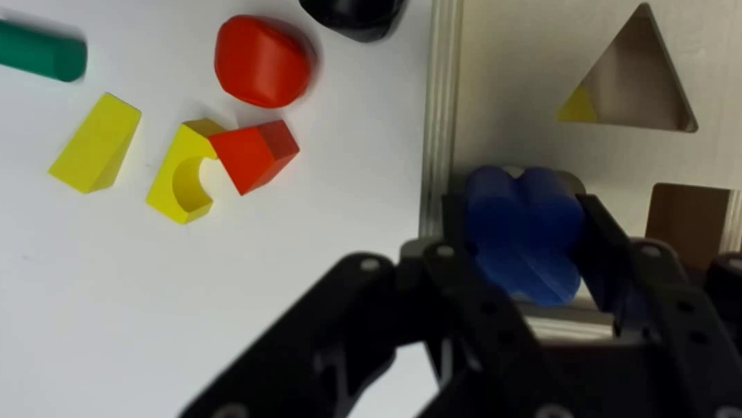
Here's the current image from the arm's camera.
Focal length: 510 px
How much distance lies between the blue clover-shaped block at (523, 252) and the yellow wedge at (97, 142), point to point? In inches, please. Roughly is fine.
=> Roughly 12 in in a straight line.
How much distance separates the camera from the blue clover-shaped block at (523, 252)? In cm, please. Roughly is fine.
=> It's roughly 15 cm from the lens.
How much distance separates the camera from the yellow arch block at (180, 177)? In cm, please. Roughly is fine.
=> Maybe 33 cm.
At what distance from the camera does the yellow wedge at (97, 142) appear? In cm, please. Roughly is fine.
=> The yellow wedge at (97, 142) sits about 34 cm away.
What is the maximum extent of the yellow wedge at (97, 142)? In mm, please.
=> Approximately 65 mm.
